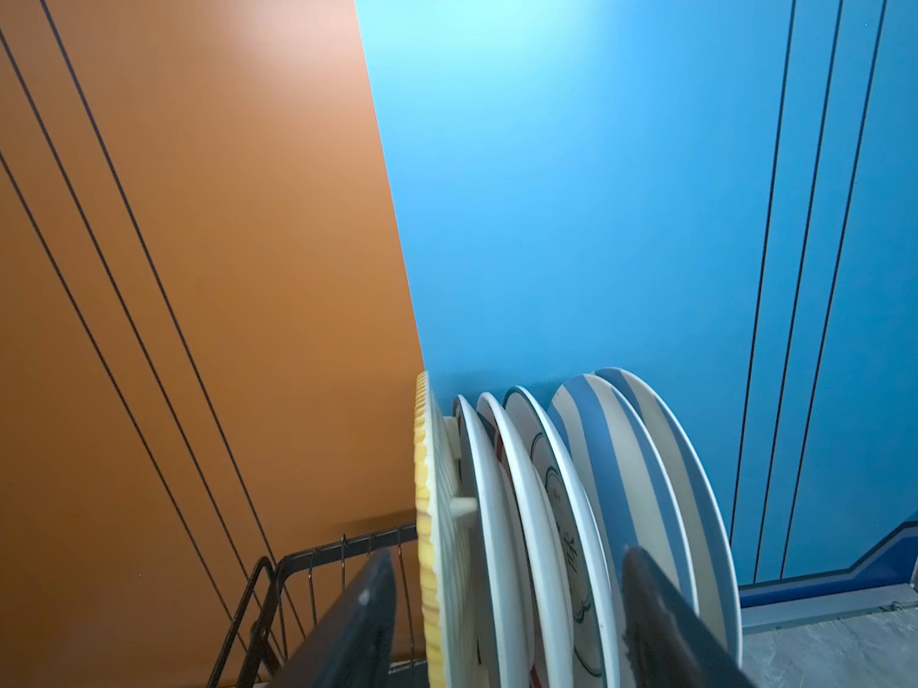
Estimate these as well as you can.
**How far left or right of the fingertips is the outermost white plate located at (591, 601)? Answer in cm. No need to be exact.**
Right: 3cm

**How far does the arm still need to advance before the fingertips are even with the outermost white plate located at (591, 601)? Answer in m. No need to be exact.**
0.04m

